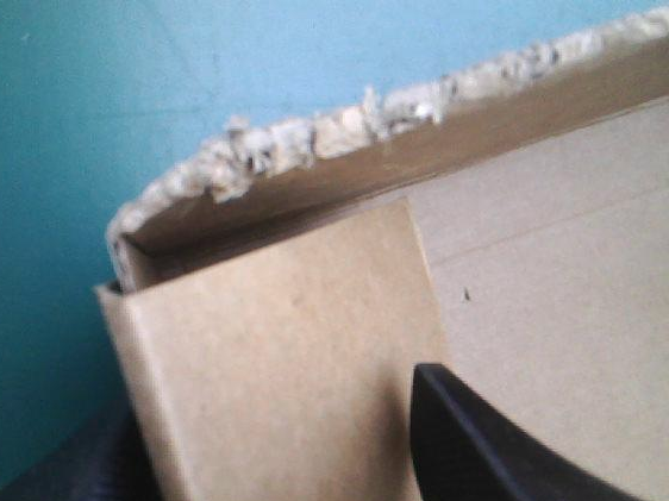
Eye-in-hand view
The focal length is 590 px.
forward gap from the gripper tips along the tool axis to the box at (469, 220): 2.9 inches.
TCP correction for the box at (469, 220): 2.2 inches right, then 0.7 inches up.
